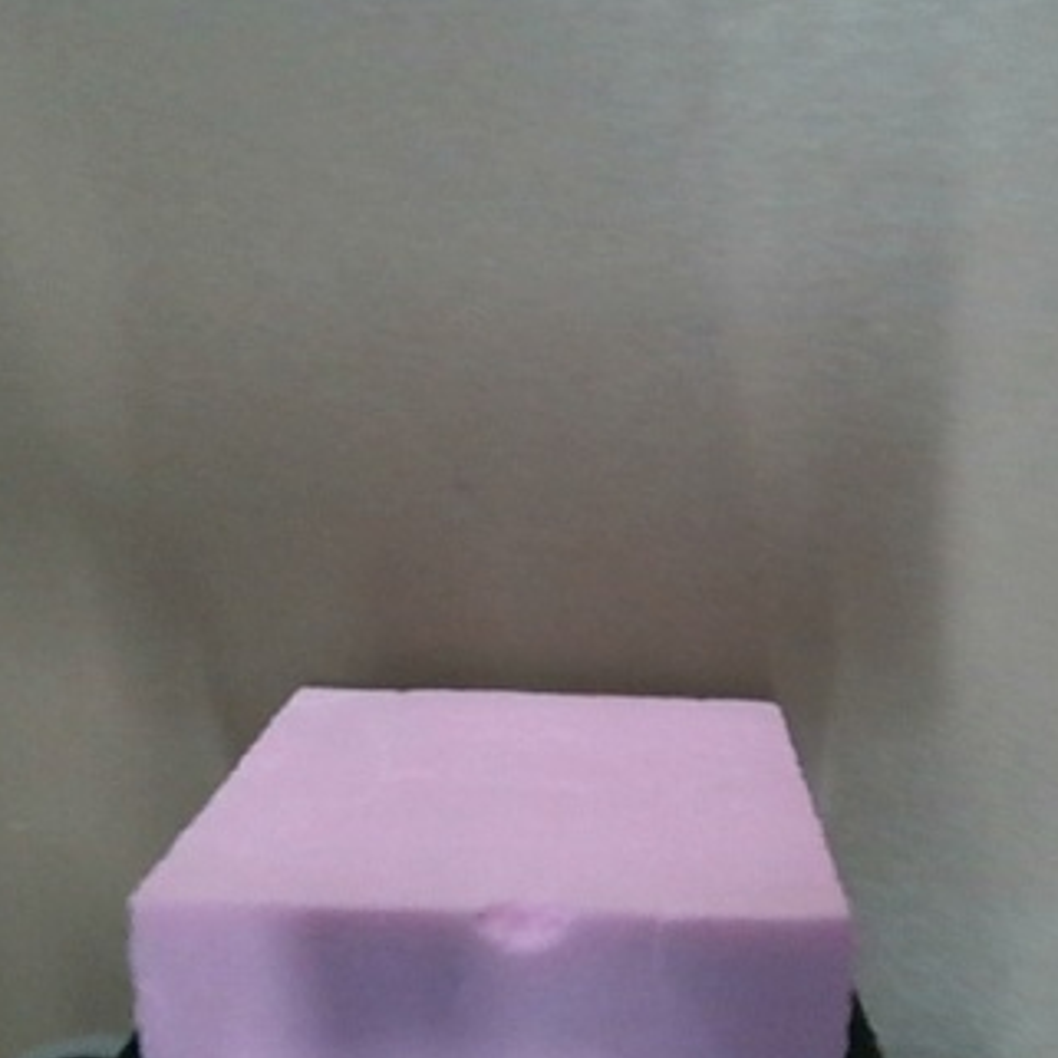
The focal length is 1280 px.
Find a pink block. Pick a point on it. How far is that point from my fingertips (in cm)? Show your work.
Where the fingertips would meet: at (526, 1014), depth ~ 16.4 cm
Pink block: at (499, 960), depth ~ 11.0 cm
Forward = object depth - fingertip depth = 11.0 - 16.4 = -5.4 cm
Right of the fingertips ~ 0.1 cm
Down from the fingertips ~ -2.5 cm
Total distance = sqrt(forward**2 + right**2 + down**2) = sqrt((-5.4)**2 + 0.1**2 + (-2.5)**2) = 6.0 cm
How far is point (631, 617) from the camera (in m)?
0.169
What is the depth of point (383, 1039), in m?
0.112
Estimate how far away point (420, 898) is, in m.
0.112
